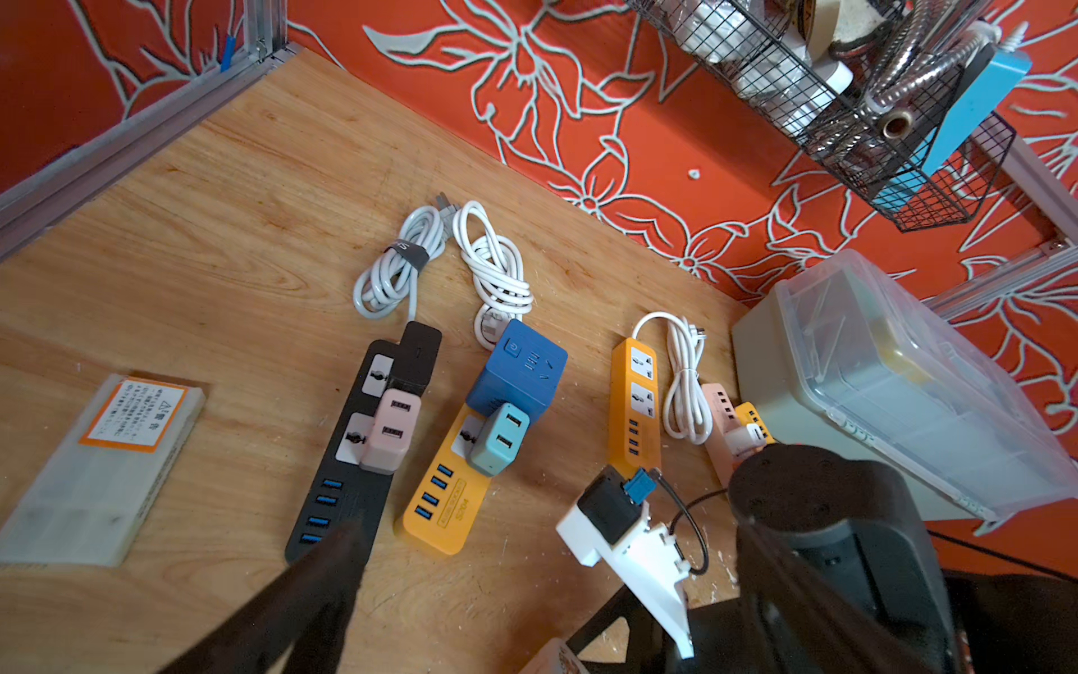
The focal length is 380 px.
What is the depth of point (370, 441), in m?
0.236
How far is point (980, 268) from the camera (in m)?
0.668
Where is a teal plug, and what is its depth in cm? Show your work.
Position in the image: (503, 431)
Edges: (481, 430), (518, 449)
Apparent span = sqrt((518 - 481)^2 + (449 - 430)^2) = 42 px
True span: about 3.1 cm
Depth = focal length * true span / apparent span = 380 * 3.1 / 42 = 28.0 cm
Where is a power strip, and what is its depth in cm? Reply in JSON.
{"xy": [634, 445], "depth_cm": 39.7}
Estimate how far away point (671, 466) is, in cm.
44.7
